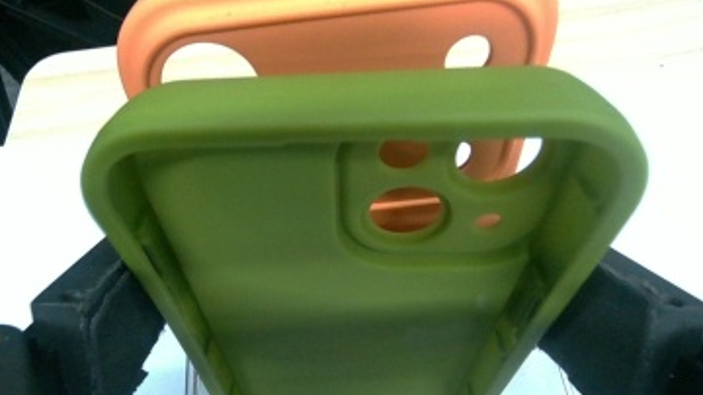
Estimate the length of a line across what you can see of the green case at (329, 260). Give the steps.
Physical size ≈ 7.2 cm
Endpoints: (130, 268), (605, 250)
Apparent size = sqrt((605 - 130)^2 + (268 - 250)^2) = 475 px
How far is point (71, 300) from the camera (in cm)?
6.3
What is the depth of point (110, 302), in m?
0.067
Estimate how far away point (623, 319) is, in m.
0.066
